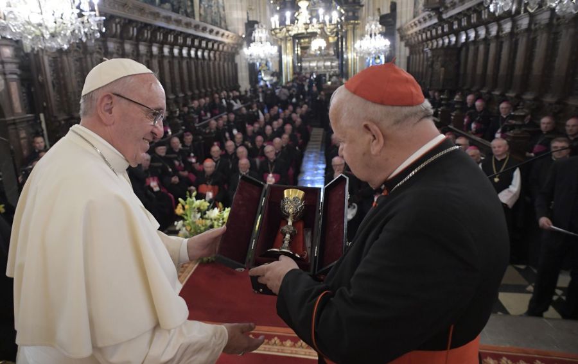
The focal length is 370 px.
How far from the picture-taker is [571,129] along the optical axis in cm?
525

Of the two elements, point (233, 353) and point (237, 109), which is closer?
point (233, 353)

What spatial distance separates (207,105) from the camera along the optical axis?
16625 millimetres

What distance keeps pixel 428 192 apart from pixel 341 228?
38.7 inches

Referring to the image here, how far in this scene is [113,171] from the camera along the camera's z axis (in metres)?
1.66

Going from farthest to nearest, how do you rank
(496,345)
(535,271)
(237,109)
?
(237,109) → (535,271) → (496,345)

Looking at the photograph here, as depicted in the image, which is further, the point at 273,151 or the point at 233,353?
the point at 273,151

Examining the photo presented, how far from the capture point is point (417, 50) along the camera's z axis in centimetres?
2127

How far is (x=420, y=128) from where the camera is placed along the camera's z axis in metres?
1.32

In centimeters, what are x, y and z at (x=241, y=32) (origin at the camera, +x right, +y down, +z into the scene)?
(-330, -1032, 2566)

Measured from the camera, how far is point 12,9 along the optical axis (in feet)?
16.6

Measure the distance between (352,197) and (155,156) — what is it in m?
4.62

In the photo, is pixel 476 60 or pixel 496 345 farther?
pixel 476 60

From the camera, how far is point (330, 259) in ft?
6.80

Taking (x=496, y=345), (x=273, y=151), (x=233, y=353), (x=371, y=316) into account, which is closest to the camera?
(x=371, y=316)

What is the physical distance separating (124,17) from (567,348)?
12838 mm

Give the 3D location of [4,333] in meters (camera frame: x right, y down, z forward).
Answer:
(-2.01, 1.07, 2.62)

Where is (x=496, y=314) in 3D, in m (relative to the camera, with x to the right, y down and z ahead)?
(1.98, 1.26, 3.54)

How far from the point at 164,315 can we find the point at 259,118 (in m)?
14.8

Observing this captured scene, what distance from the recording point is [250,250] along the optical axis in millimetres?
2221

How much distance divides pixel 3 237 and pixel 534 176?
19.1 feet

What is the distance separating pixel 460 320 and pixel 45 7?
623 cm

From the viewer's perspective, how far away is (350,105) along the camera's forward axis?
132cm
